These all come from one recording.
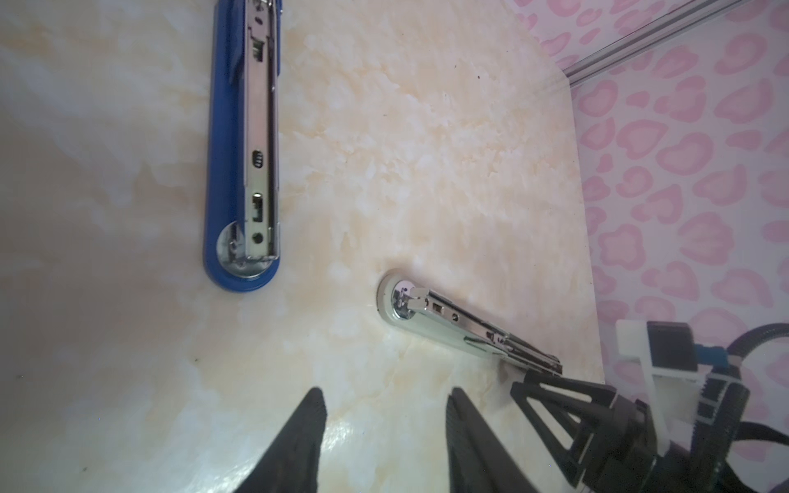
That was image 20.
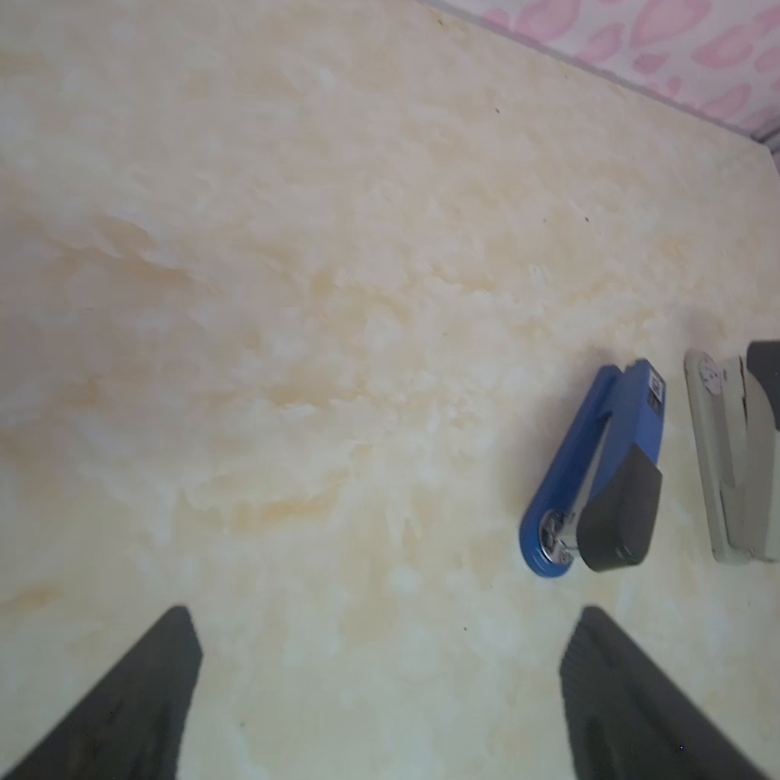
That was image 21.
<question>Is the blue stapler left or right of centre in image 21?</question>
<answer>right</answer>
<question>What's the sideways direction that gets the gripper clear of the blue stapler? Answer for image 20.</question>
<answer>right</answer>
